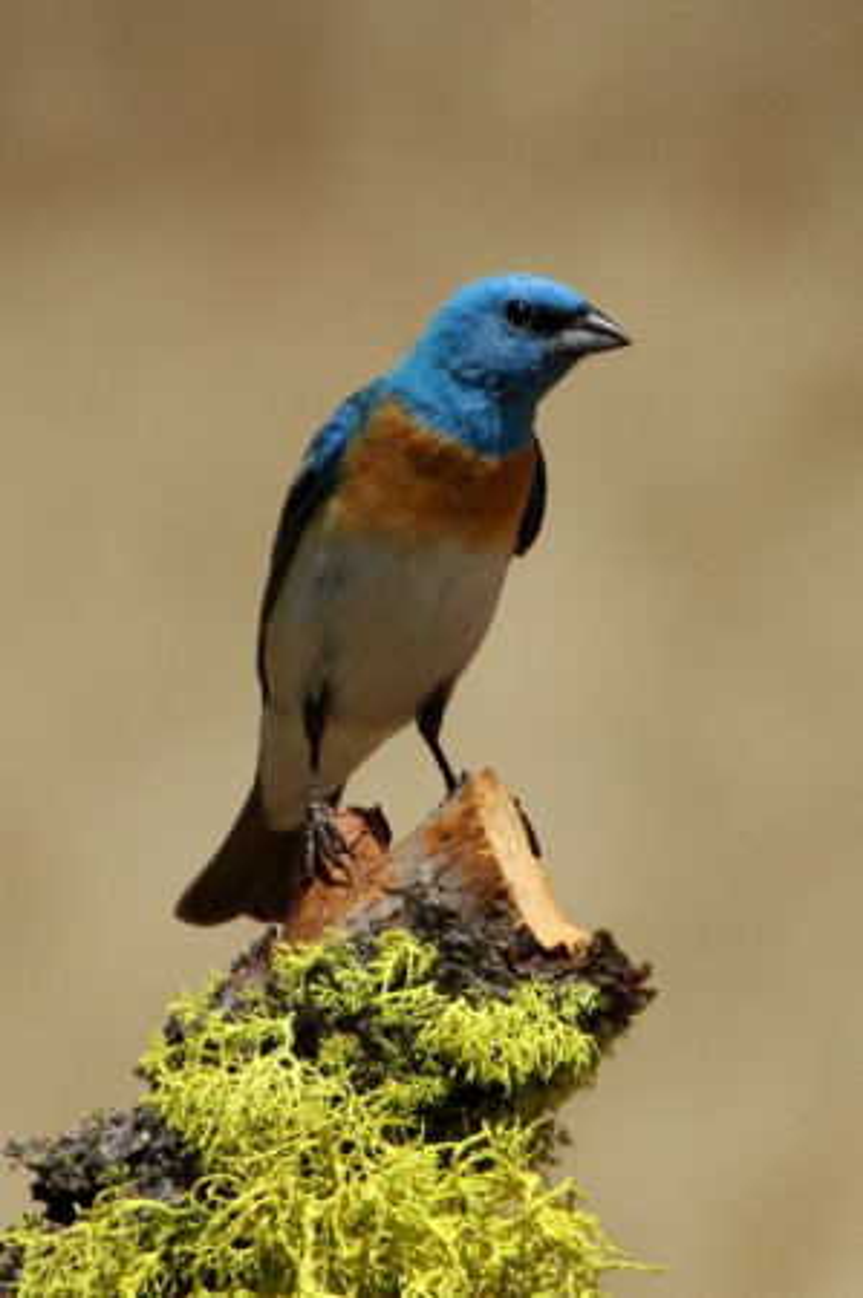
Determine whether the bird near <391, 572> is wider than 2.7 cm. yes
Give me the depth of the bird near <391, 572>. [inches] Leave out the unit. 22.7
